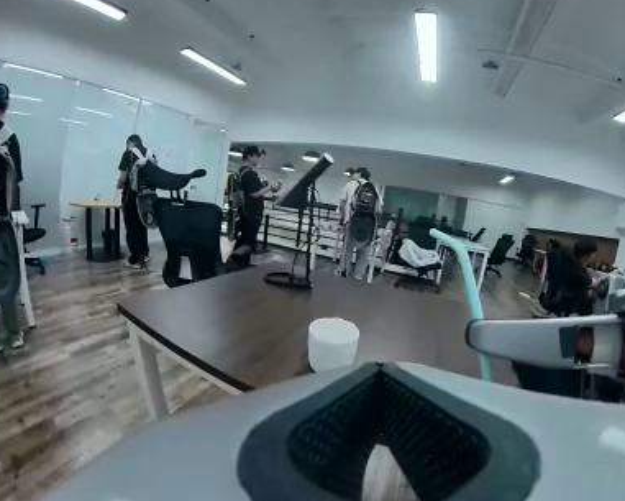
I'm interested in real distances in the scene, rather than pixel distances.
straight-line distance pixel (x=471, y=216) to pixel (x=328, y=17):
454 cm
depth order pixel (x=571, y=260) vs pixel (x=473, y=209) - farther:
pixel (x=473, y=209)
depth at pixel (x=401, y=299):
92 cm
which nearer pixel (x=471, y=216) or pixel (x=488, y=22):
pixel (x=488, y=22)
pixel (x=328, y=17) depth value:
264 cm
